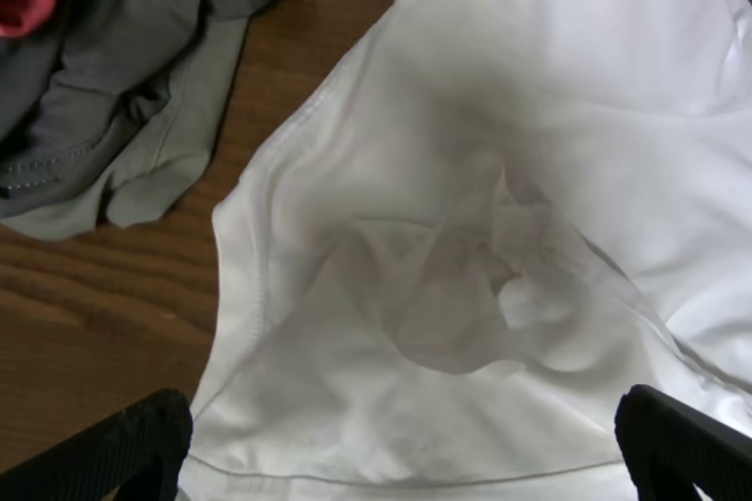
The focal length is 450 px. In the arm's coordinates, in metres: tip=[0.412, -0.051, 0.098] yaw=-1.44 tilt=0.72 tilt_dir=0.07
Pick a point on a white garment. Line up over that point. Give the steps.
White garment: pixel (437, 341)
Spot straight below the gripper: (390, 392)
Offset right in the picture ≈ 0.020 m
Offset up in the picture ≈ 0.022 m
Picture right, in the arm's axes = (cos(yaw), sin(yaw)) = (cos(-1.44), sin(-1.44)) = (0.130, -0.991)
Picture up, in the arm's axes = (-sin(yaw), cos(yaw)) = (0.991, 0.130)
Move = offset right × picture right + offset up × picture up = 0.020 × (0.130, -0.991) + 0.022 × (0.991, 0.130) = (0.024, -0.017) m
Target = tip + move = (0.412, -0.051) + (0.024, -0.017) = (0.436, -0.068) m
Length of the move = √(0.024² + (-0.017)²) = 0.029 m
Lined up before the move (within 0.02 m)? 0.029 ≥ 0.02, so no
